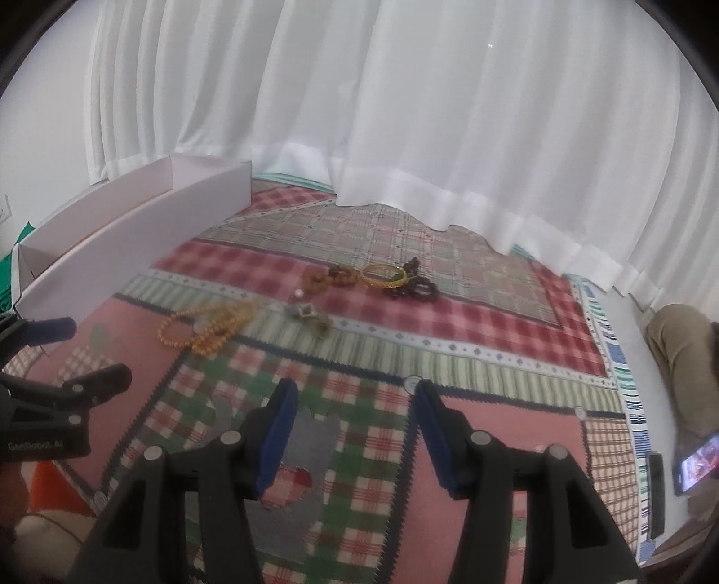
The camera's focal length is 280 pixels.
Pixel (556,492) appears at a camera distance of 4.7cm.
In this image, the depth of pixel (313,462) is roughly 20.2cm.
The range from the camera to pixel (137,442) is 17.0cm.
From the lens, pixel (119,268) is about 28.7cm away.
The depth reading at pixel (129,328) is 25.9cm.
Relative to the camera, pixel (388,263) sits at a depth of 42.3cm.
